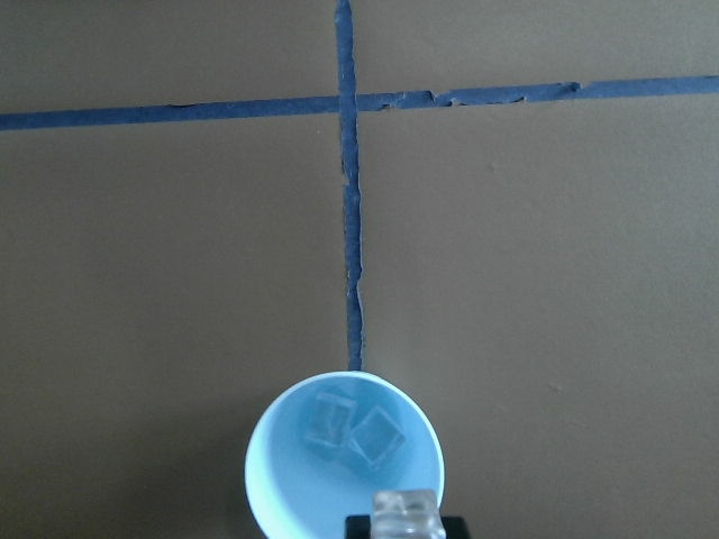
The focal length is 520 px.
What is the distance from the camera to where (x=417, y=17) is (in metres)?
0.30

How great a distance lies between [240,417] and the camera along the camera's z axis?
0.29 meters

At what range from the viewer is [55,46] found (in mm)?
305

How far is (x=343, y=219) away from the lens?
11.48 inches

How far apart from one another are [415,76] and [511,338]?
15.6 cm

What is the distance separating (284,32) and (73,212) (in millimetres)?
160

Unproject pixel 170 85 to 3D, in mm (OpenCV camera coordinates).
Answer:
(-110, -105, 301)

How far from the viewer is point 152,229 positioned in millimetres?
296

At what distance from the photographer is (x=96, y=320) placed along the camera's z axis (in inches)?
11.57

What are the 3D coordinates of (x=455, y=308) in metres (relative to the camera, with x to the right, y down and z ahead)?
(0.052, 0.022, 0.286)

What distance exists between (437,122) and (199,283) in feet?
0.53

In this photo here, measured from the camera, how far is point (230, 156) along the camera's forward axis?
29.6 centimetres

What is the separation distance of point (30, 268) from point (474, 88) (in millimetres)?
273

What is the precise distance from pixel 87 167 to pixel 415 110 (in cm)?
19.1

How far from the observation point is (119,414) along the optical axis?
0.950 feet

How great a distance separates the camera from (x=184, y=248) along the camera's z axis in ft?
0.97

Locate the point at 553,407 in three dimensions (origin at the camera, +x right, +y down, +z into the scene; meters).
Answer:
(0.104, 0.075, 0.280)

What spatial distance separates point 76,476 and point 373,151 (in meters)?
0.25
